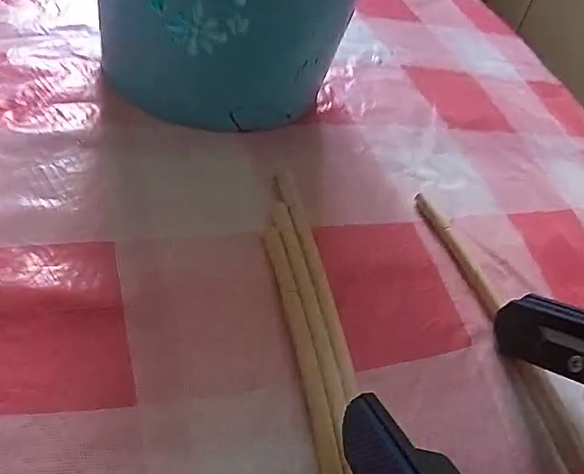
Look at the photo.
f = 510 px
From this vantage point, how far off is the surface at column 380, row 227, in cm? The camera is 19.4 cm from the surface at column 380, row 227.
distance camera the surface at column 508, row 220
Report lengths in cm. The depth is 22.3 cm.
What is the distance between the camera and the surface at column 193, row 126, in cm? The camera is 19.8 cm from the surface at column 193, row 126.
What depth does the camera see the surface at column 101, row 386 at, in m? Close to 0.122 m.
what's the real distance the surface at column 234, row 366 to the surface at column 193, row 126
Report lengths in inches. Just about 4.0 in.
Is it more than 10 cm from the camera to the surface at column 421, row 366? yes
